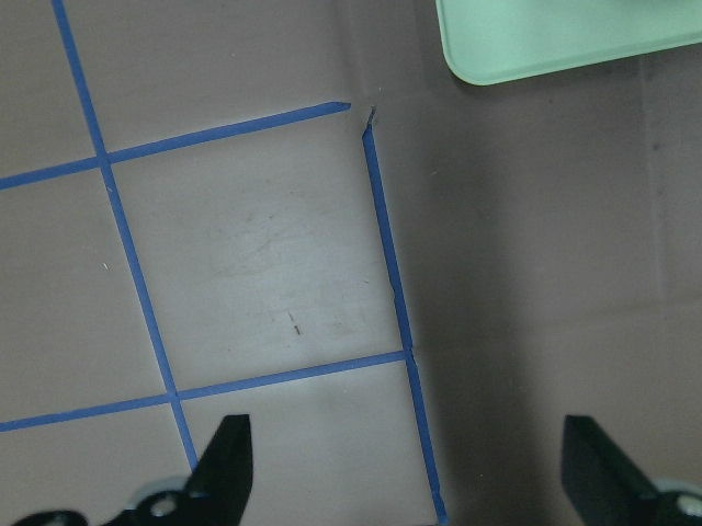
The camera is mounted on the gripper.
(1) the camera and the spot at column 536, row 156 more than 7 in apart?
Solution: Yep
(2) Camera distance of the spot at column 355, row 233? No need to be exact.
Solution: 19 in
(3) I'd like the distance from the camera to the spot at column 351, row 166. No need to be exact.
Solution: 18 in
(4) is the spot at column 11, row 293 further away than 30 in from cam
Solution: Nope
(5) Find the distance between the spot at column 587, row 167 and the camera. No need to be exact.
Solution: 18 in
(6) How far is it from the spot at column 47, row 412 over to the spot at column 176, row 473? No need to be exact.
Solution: 6 in
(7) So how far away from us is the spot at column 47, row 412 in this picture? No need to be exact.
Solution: 20 in
